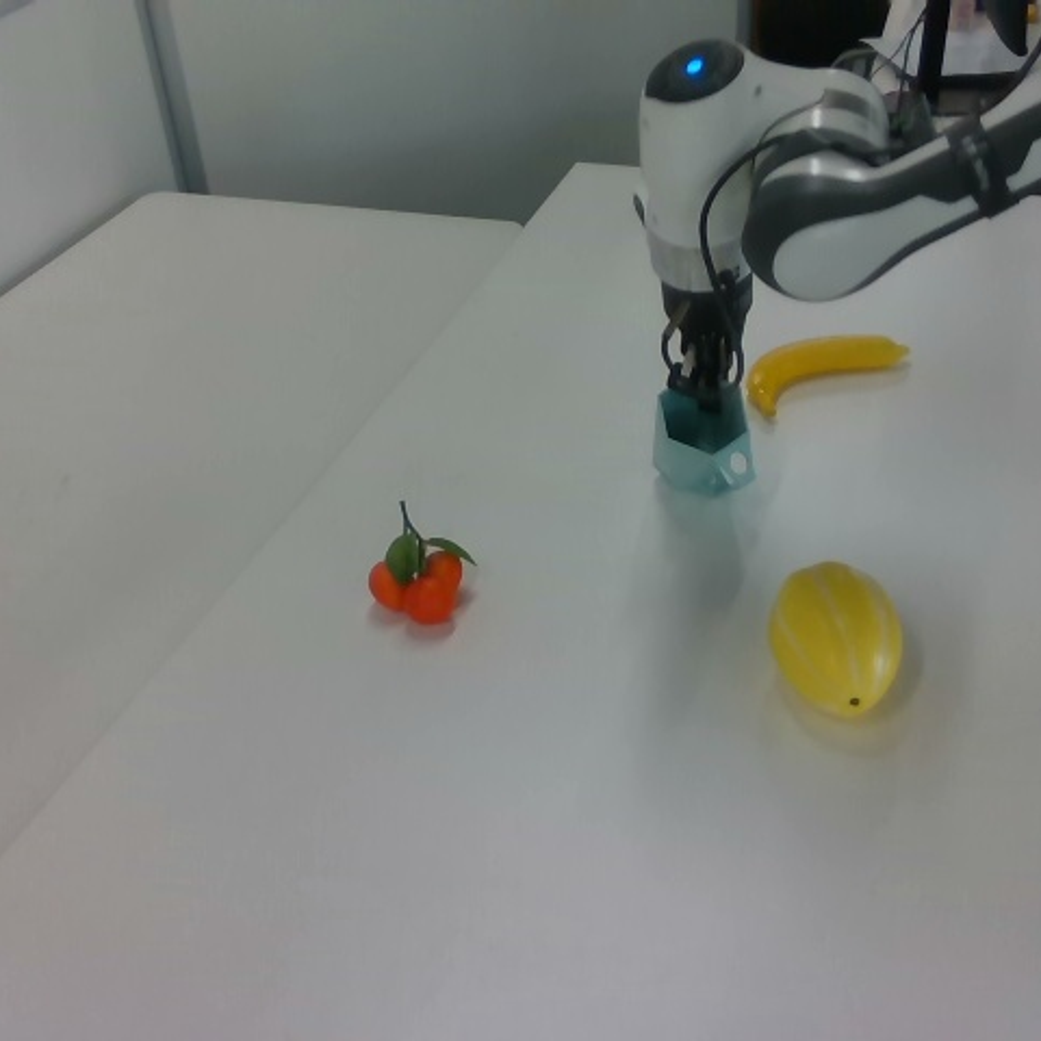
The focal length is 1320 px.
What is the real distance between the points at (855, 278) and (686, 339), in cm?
21.9
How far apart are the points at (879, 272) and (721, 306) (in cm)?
18.1
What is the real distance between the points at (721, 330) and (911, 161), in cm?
25.6
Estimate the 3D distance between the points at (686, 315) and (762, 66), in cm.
21.6
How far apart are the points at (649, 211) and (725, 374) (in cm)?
21.6
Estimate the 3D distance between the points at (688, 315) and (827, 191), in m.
0.219
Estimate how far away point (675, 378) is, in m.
1.106
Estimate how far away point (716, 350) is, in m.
1.115
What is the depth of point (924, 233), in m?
0.871
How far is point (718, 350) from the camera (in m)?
1.114
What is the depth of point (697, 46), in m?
0.930
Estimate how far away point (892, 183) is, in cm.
85.2
